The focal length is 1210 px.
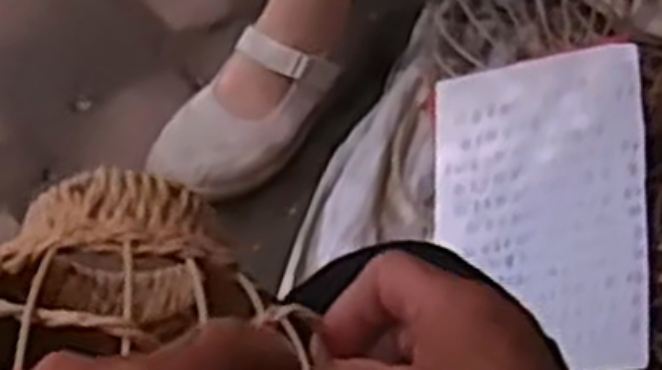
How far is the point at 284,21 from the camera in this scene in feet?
3.424

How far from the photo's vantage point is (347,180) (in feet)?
3.512

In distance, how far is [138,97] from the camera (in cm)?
115.2

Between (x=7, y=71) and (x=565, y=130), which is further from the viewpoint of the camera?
(x=7, y=71)

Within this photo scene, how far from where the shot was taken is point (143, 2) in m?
1.229

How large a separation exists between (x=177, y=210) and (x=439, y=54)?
659 mm

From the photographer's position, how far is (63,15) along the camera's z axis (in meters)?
1.216

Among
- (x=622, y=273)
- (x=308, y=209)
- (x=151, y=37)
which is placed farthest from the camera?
(x=151, y=37)

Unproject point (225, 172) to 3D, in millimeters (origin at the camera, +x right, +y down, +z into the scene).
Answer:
(-92, -11, 1061)

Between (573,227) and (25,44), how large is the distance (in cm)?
57.2

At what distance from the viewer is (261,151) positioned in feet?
3.502

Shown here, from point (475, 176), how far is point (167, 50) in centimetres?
35.7

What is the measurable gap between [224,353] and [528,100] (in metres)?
0.683

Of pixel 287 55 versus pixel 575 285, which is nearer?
pixel 575 285

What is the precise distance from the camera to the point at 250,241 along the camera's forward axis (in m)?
1.040

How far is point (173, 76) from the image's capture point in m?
1.168

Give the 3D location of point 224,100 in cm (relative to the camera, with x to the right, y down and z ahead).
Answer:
(-9.5, -7.5, 107.6)

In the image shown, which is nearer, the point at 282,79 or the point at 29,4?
the point at 282,79

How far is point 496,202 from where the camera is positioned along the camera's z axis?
996 mm

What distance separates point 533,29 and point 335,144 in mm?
236

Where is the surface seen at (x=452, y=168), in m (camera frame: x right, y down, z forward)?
(0.103, -0.014, 1.027)

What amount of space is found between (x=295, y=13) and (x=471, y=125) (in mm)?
178

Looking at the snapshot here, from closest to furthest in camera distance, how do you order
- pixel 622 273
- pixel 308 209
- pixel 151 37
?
pixel 622 273
pixel 308 209
pixel 151 37
